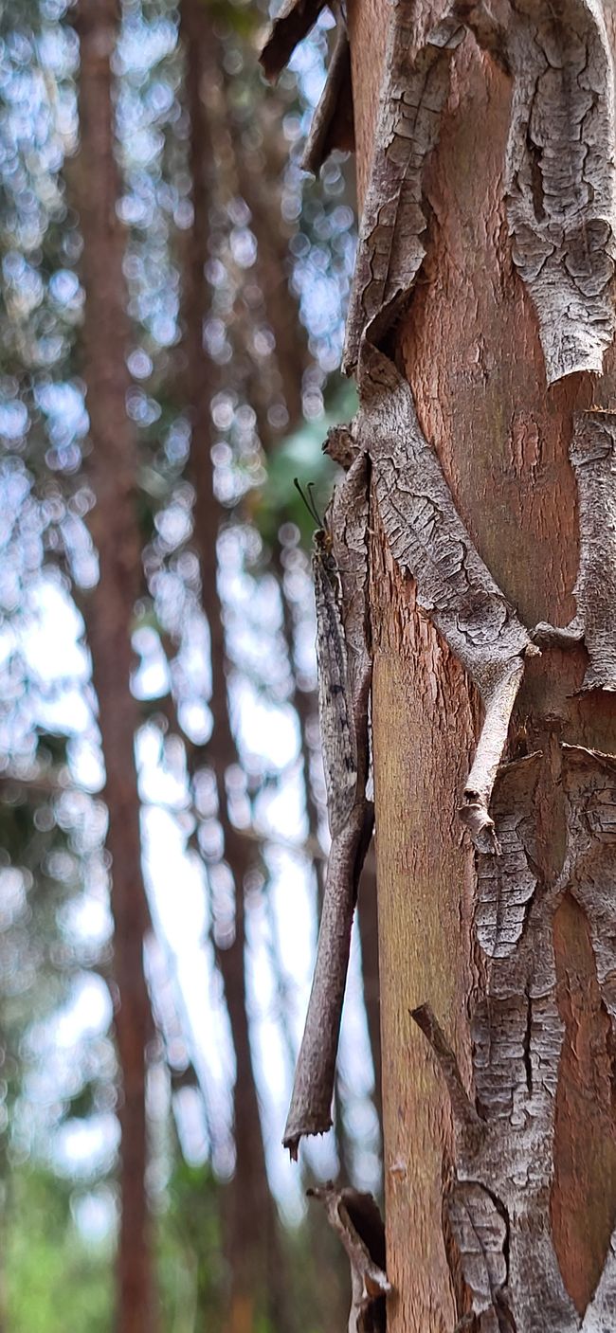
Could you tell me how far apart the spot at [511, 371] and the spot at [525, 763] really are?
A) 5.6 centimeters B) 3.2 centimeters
A) 5.6 centimeters
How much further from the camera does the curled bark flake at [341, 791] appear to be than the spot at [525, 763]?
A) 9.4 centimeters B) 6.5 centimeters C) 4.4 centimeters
C) 4.4 centimeters
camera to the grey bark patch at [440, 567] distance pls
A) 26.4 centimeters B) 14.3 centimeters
A) 26.4 centimeters
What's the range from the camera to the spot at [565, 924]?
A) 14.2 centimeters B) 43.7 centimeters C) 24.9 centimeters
C) 24.9 centimeters
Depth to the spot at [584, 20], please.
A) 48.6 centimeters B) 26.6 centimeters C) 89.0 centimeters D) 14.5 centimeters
B) 26.6 centimeters
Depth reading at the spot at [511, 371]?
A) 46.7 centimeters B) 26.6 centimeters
B) 26.6 centimeters
